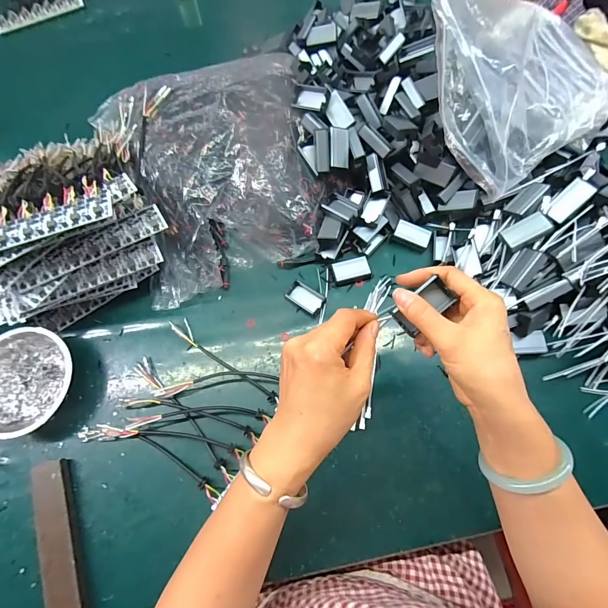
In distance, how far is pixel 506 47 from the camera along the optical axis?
45.2 centimetres

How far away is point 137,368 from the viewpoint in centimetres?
44.9

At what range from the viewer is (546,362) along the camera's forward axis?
1.412 feet

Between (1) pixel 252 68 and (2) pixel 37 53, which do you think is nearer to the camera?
(1) pixel 252 68

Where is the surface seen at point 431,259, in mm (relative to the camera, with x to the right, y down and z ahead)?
(182, -63, 489)

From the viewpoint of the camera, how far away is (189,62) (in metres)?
0.676

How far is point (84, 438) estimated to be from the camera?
42.0 centimetres

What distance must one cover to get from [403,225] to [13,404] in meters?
0.564

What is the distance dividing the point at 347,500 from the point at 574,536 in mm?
206

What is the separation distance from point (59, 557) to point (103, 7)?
0.947 m

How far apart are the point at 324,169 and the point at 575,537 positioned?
441 mm

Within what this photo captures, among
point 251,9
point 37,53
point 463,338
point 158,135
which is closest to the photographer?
point 463,338

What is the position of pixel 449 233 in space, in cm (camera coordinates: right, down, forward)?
(20.9, -10.1, 49.2)

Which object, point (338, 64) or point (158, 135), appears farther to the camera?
point (338, 64)

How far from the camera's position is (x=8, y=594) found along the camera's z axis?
36.9cm

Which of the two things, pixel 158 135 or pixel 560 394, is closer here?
pixel 560 394

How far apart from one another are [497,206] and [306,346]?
0.382 metres

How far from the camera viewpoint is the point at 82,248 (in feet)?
1.346

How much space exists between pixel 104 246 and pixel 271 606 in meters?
0.454

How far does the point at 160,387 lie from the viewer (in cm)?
44.1

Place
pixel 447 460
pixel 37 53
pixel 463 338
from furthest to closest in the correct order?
pixel 37 53, pixel 447 460, pixel 463 338

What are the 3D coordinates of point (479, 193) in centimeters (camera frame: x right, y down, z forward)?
(24.0, -15.1, 47.0)

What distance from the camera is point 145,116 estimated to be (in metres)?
0.487
